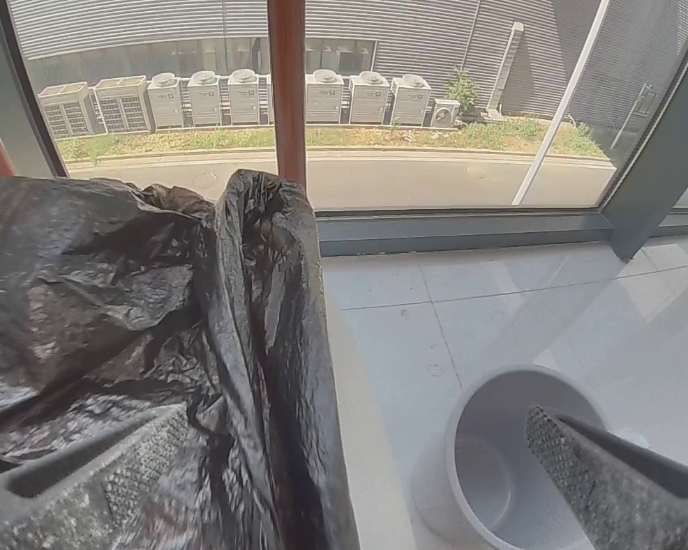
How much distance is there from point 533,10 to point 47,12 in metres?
0.856

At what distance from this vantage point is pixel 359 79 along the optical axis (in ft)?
1.970

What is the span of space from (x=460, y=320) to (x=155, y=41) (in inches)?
30.88

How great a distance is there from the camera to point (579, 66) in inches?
24.14

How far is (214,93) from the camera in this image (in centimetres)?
57.8

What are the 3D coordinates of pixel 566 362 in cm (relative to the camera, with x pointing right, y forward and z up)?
(47.5, 70.2, -19.5)

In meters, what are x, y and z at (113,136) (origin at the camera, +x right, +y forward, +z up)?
(-0.452, 0.603, 0.260)

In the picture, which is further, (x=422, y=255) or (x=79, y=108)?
(x=422, y=255)

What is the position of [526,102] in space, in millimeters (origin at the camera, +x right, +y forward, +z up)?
(394, 674, 364)

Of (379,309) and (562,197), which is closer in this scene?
(379,309)

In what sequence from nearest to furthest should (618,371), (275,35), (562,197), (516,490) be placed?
(275,35)
(516,490)
(618,371)
(562,197)

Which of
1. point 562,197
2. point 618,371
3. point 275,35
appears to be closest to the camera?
point 275,35

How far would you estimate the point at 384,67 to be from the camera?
23.18 inches

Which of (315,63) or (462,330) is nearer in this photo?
(315,63)

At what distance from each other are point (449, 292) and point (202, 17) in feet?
2.360

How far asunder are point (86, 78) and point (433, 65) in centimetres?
63.7

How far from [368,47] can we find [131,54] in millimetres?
412

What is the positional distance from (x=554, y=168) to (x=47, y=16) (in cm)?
113.0

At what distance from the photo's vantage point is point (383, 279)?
31.35 inches

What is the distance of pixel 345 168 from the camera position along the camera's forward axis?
0.751 metres

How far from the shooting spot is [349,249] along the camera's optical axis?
804 mm

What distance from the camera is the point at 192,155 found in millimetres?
668

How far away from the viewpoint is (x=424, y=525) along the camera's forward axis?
19.77 inches
